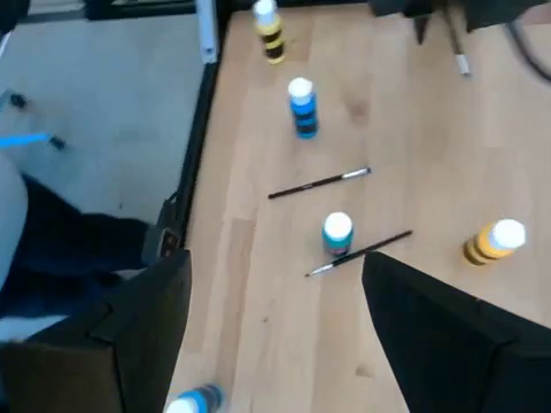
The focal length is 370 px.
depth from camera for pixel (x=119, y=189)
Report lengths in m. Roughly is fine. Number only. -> 1.5
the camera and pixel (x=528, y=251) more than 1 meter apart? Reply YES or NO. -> NO
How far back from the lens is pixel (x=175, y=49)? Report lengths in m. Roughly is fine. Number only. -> 1.7
